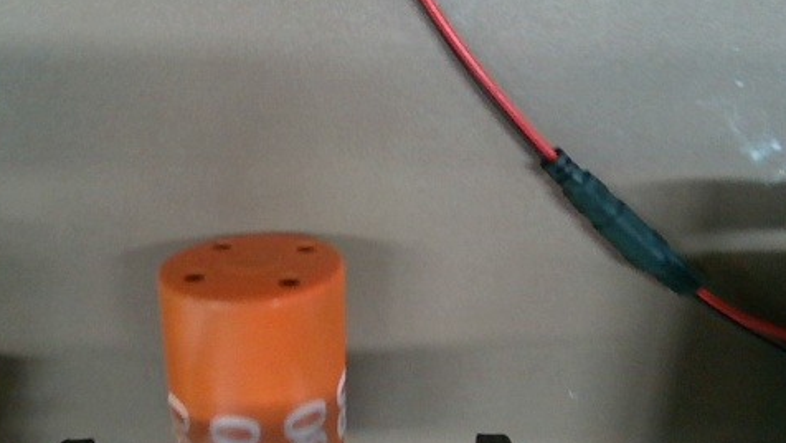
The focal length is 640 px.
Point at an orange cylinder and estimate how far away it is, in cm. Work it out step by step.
Position in the image: (253, 423)
Edges: (171, 414), (346, 411)
Apparent size = sqrt((346 - 171)^2 + (414 - 411)^2) = 175 px
Real size ≈ 4.2 cm
Distance from the camera = focal length * real size / apparent size = 640 * 4.2 / 175 = 15.4 cm
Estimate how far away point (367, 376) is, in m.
0.191
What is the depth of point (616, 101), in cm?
17.0
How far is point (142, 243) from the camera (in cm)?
17.5
